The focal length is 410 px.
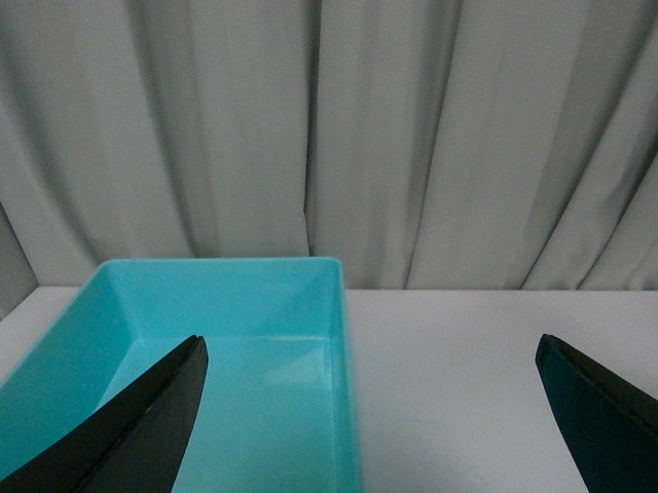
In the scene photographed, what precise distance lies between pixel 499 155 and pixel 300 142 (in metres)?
0.205

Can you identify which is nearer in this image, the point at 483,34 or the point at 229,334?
the point at 483,34

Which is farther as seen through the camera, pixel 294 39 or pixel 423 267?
pixel 423 267

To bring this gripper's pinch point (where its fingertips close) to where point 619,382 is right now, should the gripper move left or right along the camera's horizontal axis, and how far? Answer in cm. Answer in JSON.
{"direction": "right", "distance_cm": 5.0}

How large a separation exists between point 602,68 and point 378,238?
28.2 cm

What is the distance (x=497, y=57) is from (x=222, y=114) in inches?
10.31

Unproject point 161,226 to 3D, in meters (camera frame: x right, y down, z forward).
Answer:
(-0.191, -0.030, 0.468)

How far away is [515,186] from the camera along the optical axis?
44.5cm

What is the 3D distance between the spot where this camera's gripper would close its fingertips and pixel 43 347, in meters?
0.318

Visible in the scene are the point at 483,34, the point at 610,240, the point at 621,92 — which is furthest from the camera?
the point at 610,240

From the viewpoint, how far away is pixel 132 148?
16.30 inches

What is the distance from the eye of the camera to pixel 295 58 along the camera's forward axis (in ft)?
1.225

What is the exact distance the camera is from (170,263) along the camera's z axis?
0.406 m

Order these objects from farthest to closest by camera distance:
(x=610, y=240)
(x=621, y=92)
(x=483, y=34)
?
(x=610, y=240)
(x=621, y=92)
(x=483, y=34)

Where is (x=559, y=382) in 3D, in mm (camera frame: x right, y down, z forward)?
(53, 30, 93)

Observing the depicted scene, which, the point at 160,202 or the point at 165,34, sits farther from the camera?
the point at 160,202

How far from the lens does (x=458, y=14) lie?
0.367 meters

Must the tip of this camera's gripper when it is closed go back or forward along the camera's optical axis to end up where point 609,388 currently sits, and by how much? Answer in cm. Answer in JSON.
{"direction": "back", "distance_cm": 2.2}

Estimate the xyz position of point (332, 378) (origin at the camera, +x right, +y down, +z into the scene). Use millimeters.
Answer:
(4, 125, 407)

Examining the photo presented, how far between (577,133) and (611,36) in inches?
3.58

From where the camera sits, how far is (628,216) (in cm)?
47.3

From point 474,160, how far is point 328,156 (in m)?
0.152

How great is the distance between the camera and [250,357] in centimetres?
43.1

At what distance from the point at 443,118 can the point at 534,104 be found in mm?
88

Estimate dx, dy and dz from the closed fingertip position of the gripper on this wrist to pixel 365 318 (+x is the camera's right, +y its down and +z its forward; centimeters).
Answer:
(3.5, 5.8, 39.0)

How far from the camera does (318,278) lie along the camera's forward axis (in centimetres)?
42.1

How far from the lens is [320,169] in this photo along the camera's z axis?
0.438 m
